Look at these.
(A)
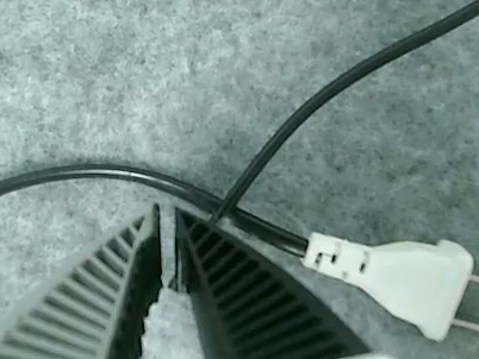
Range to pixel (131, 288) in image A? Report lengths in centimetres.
9.9
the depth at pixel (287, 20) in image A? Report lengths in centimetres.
12.7
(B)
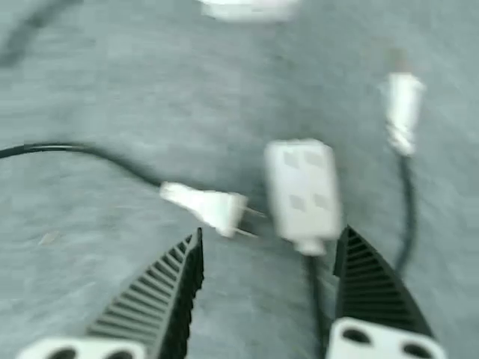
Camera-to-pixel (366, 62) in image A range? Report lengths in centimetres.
12.5
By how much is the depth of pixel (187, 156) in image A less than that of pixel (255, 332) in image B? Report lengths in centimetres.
3.8
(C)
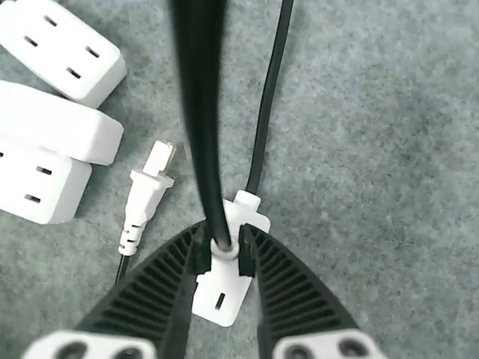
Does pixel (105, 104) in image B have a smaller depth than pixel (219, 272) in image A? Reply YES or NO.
NO
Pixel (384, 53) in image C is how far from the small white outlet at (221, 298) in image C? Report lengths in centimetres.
14.3
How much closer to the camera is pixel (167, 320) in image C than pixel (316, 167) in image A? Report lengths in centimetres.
4.6
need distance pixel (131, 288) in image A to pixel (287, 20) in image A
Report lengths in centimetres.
7.1
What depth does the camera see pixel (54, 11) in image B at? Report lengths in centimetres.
16.9
